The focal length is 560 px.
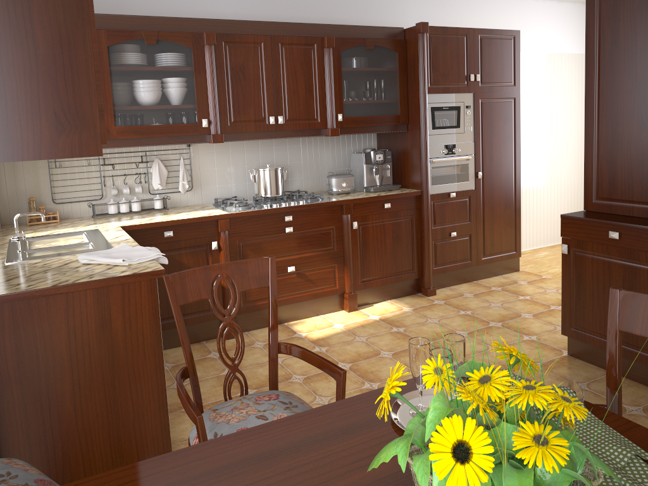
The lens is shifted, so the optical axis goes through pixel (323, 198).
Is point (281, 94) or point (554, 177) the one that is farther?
point (554, 177)

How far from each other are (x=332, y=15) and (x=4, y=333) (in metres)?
3.35

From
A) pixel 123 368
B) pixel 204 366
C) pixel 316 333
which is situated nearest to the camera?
pixel 123 368

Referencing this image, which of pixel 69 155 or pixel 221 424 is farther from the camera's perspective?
pixel 69 155

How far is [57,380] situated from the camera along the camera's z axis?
2.00 metres

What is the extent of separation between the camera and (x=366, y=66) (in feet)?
13.3

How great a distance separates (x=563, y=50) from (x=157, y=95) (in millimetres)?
4187

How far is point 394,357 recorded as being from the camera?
318 cm

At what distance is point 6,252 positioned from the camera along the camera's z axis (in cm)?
262

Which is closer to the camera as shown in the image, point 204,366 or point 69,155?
point 69,155

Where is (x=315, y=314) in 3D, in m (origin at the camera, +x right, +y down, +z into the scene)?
(-0.06, 0.82, 3.94)

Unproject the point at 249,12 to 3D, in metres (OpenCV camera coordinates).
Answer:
(-0.54, -1.36, 4.10)

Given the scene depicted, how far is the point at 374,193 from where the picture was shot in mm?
4135

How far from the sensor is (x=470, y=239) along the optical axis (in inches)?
178

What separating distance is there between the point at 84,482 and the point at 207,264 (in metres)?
2.62

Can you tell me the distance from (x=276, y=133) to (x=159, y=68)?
86 cm

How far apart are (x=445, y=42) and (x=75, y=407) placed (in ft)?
11.3

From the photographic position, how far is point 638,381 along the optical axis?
2.74 m

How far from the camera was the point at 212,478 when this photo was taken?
922 millimetres

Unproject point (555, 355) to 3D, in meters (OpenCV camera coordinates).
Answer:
(1.29, 0.87, 3.11)

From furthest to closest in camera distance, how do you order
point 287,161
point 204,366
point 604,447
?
point 287,161
point 204,366
point 604,447

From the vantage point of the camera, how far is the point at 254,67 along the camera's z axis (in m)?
3.67

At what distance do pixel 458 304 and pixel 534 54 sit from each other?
9.19ft
